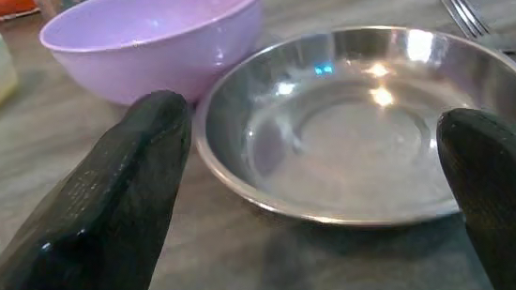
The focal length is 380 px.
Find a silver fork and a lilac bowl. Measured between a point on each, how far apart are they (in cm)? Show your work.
Silver fork: pixel (462, 13), depth ≈ 31.4 cm
Lilac bowl: pixel (176, 44), depth ≈ 18.9 cm
Offset across the image ≈ 20.4 cm
Depth offset = 31.4 − 18.9 = 12.5 cm
Distance = √(offset across the image² + depth offset²) = √(20.4² + 12.5²) = 23.9 cm
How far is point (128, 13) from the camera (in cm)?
28.5
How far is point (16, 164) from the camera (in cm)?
21.8
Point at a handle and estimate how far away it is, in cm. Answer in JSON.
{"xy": [81, 260], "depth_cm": 5.5}
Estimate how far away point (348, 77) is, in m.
0.236
